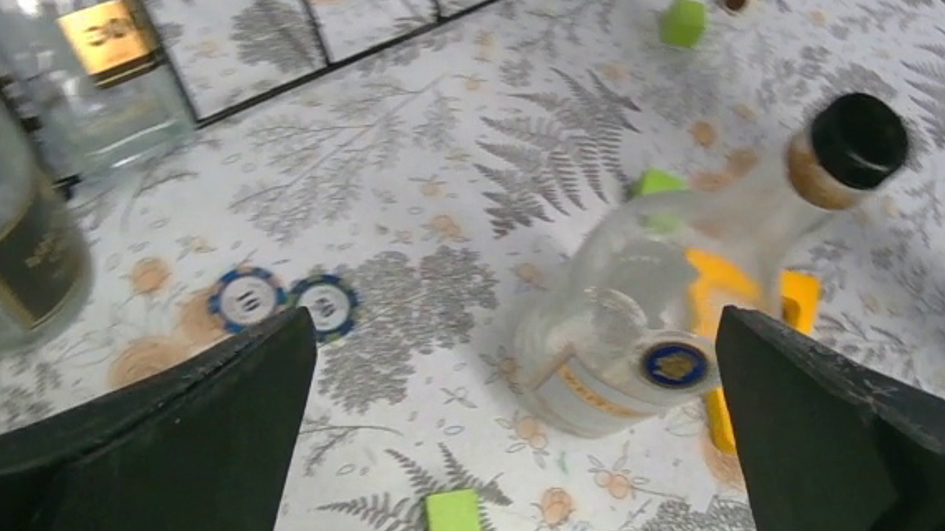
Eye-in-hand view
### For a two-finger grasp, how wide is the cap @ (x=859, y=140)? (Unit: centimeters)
The cap @ (x=859, y=140): about 2.6 centimeters.

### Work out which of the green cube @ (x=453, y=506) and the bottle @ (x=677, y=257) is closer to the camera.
The bottle is in front.

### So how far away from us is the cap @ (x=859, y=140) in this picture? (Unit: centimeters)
It's 20.2 centimeters away.

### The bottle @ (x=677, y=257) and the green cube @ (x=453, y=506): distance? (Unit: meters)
About 0.184 meters.

